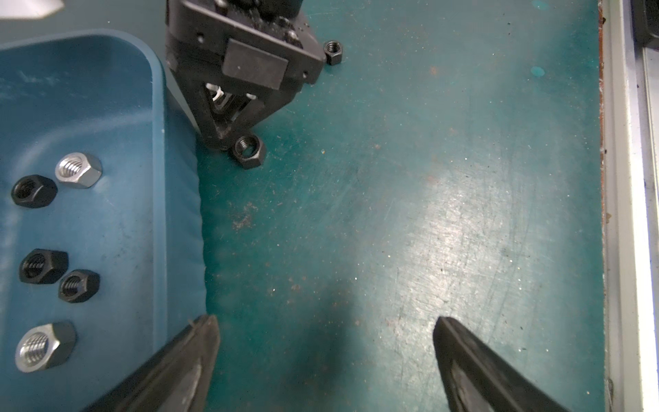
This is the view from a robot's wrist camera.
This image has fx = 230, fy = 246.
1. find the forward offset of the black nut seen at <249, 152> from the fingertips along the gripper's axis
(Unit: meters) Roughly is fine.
~0.12 meters.
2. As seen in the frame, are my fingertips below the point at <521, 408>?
No.
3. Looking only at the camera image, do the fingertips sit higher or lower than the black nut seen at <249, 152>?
Lower.
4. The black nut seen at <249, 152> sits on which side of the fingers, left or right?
Left.
